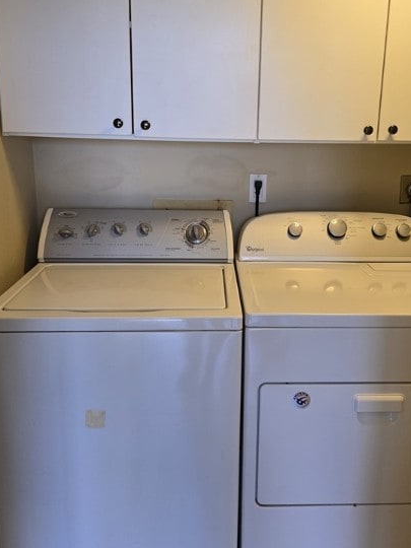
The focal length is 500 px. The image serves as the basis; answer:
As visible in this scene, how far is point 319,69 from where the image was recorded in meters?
1.56

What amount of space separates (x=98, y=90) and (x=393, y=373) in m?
1.23

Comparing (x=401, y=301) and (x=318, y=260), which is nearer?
(x=401, y=301)

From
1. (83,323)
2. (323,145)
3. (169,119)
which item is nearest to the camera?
(83,323)

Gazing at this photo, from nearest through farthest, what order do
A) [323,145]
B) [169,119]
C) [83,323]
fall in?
1. [83,323]
2. [169,119]
3. [323,145]

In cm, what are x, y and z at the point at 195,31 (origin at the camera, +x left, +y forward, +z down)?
(3, 152, -75)

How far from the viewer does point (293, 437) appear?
1.45 metres

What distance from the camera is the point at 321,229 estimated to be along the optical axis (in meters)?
1.82

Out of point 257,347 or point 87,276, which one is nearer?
point 257,347

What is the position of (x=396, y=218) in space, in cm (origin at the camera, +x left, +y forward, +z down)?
(-72, 185, -21)

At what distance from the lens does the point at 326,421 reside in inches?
56.5

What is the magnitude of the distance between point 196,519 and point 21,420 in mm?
573

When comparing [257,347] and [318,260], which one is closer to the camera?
[257,347]

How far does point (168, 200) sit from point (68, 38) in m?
0.68

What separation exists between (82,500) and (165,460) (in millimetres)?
269

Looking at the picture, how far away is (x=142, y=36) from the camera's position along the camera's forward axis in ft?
5.00

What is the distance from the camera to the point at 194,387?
1.40 m

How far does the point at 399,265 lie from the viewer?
180 centimetres

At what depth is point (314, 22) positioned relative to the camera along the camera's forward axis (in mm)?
1514

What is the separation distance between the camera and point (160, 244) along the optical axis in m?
1.81

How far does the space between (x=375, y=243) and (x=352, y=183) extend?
0.29 metres

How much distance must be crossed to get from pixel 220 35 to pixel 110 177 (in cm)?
70

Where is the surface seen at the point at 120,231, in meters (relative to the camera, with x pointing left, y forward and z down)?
(0.30, 1.82, -0.15)
